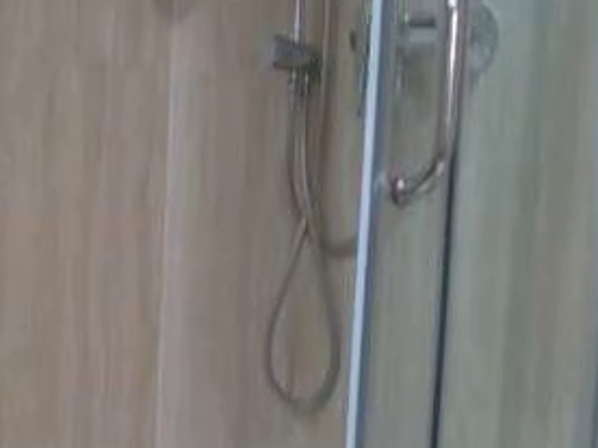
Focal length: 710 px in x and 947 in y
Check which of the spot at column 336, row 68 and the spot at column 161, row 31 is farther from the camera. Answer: spot at column 161, row 31
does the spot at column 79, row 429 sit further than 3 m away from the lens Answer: Nope.
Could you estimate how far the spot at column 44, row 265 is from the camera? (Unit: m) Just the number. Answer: 1.22
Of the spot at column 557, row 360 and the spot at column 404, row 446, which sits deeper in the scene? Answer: spot at column 557, row 360
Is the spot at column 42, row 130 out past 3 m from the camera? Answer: Nope.
